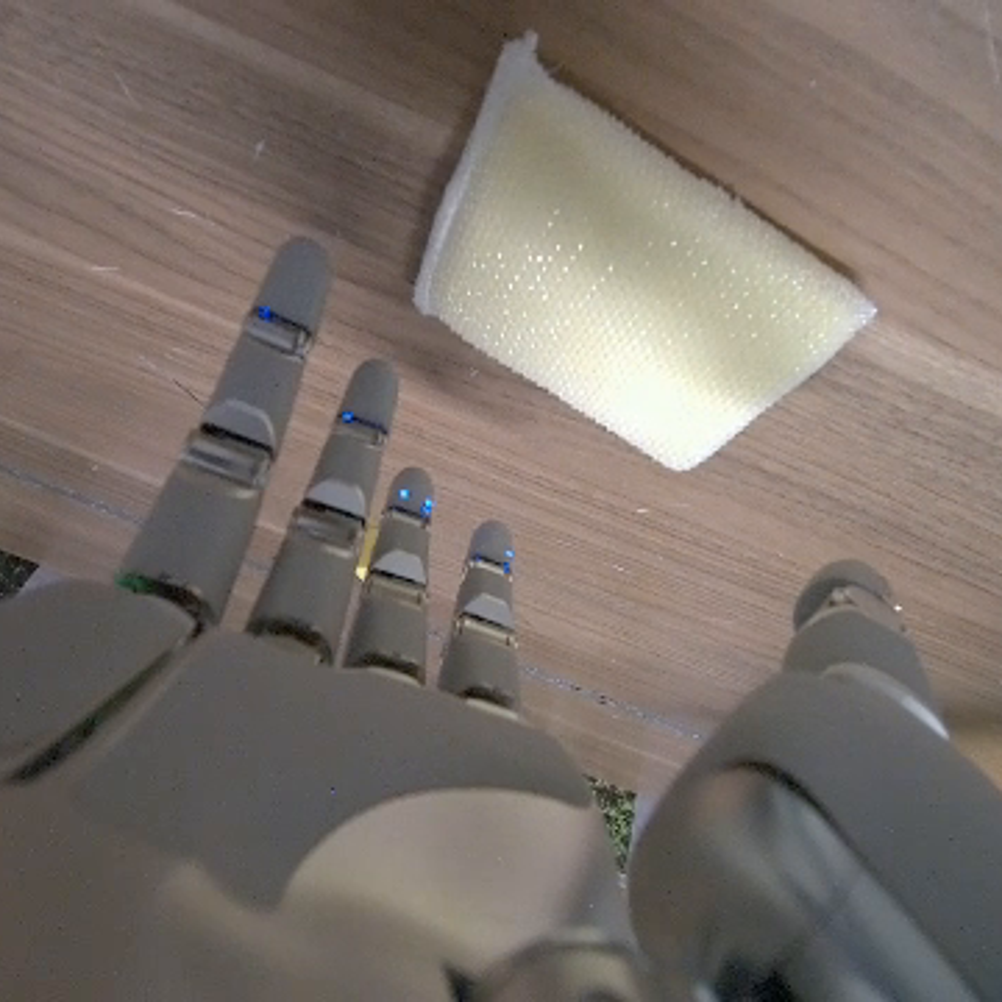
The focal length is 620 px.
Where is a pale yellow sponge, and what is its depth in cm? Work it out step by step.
Position in the image: (610, 274)
Edges: (462, 162), (772, 403)
Size in the image = sqrt((772 - 462)^2 + (403 - 162)^2) = 393 px
Actual size ≈ 10.0 cm
Distance = focal length * actual size / size in the image = 620 * 10.0 / 393 = 15.8 cm
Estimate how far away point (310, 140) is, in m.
0.167
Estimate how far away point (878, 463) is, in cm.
20.1
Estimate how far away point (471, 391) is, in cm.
23.1
